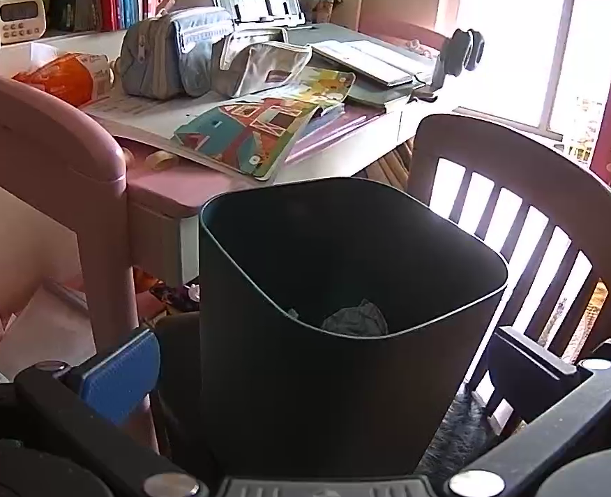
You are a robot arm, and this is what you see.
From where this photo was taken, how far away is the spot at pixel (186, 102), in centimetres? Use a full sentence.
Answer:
From where the picture was taken, the spot at pixel (186, 102) is about 61.4 centimetres away.
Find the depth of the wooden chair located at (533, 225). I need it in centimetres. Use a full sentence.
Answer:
The depth of the wooden chair located at (533, 225) is 65.7 centimetres.
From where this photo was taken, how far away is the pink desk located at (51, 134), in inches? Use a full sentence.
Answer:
The pink desk located at (51, 134) has a depth from the camera of 18.3 inches.
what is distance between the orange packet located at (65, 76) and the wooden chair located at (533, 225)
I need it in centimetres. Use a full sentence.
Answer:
A string stretched from the orange packet located at (65, 76) to the wooden chair located at (533, 225) would measure 63.7 centimetres.
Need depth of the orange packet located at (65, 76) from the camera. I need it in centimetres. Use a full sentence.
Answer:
Measured from the camera, the orange packet located at (65, 76) is 57.6 centimetres away.
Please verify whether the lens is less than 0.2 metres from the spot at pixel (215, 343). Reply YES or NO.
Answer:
NO.
